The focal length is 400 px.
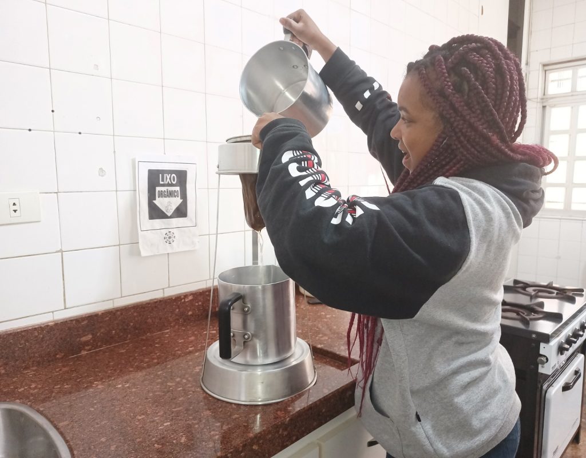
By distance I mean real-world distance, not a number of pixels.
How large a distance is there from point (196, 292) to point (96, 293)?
0.27 metres

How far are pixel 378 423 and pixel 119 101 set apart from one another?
3.10ft

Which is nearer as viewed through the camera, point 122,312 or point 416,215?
point 416,215

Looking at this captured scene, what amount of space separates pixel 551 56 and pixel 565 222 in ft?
4.00

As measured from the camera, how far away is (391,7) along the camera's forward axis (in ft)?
5.99

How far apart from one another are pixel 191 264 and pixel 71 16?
2.23ft

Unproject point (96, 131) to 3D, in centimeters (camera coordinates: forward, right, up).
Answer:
(98, -48, 24)

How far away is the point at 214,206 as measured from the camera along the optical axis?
123cm

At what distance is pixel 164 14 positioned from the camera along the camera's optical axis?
107 cm

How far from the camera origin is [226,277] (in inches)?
33.3

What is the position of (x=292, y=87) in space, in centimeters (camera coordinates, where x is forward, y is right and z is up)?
(89, 0, 31)

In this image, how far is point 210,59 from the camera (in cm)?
118

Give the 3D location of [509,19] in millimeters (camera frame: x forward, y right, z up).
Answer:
(2758, 1486, 1439)

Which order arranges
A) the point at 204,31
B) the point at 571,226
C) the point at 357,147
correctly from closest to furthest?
the point at 204,31 → the point at 357,147 → the point at 571,226

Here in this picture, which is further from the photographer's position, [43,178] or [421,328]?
[43,178]

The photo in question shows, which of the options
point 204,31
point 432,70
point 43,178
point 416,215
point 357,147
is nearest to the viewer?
point 416,215

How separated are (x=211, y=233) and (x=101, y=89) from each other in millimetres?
483

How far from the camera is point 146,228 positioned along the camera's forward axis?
1.07 m

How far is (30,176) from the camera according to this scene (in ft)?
2.93

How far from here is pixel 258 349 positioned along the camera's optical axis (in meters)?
0.77

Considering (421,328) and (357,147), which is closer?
(421,328)

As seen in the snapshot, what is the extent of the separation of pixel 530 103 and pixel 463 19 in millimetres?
1110

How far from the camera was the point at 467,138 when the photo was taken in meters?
0.57
